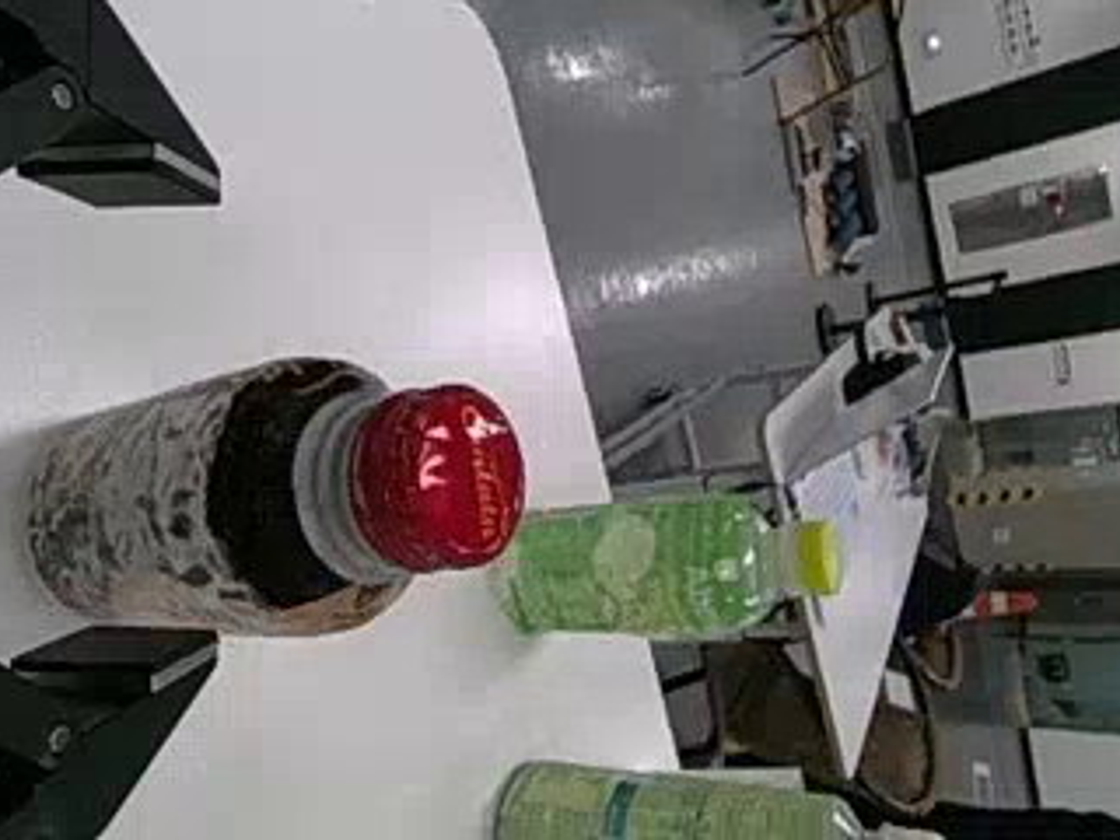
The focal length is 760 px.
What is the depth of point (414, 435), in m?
0.141
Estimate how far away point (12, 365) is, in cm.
20.1
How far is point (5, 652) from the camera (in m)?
0.190
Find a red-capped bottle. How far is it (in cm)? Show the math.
Location: (250, 502)
Endpoints: (276, 362), (276, 631)
Size in the image = 631 − 362 = 269 px
Physical size ≈ 5.7 cm
Depth = focal length × physical size / size in the image = 760 × 5.7 / 269 = 16.1 cm
